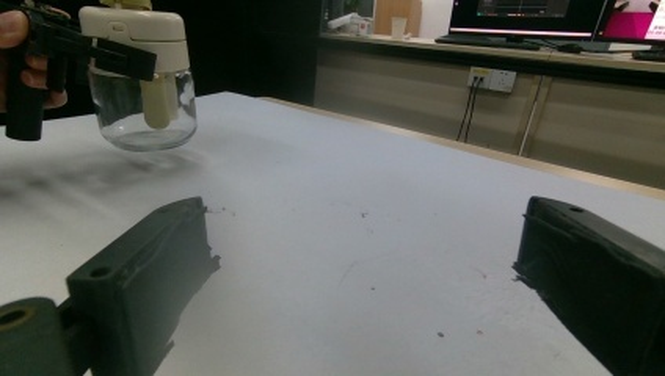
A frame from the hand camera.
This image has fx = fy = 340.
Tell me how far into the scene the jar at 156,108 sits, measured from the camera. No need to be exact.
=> ~305 mm
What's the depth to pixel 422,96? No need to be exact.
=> ~1519 mm
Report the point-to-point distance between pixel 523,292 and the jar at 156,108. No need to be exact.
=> ~323 mm
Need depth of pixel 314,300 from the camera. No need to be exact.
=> ~199 mm
